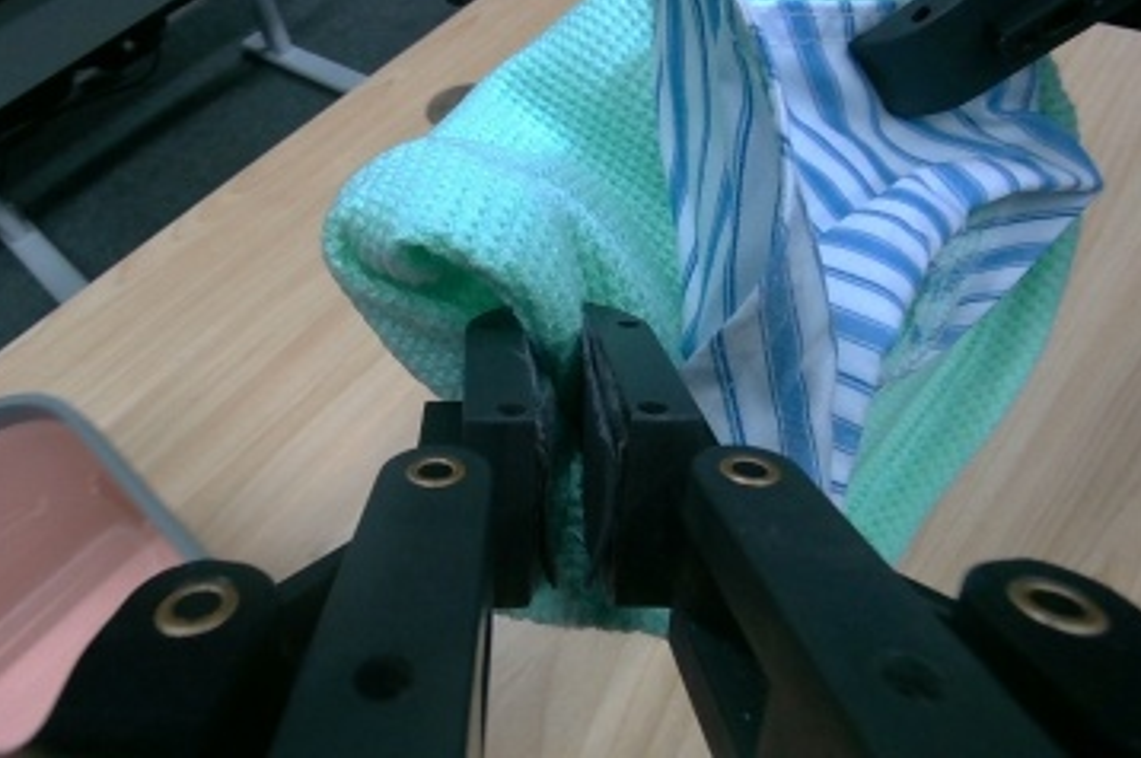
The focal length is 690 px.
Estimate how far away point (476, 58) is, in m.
0.49
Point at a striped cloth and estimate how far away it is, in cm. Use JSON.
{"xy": [903, 208], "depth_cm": 12.7}
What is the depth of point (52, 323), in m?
0.40
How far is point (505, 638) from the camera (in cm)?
26.2
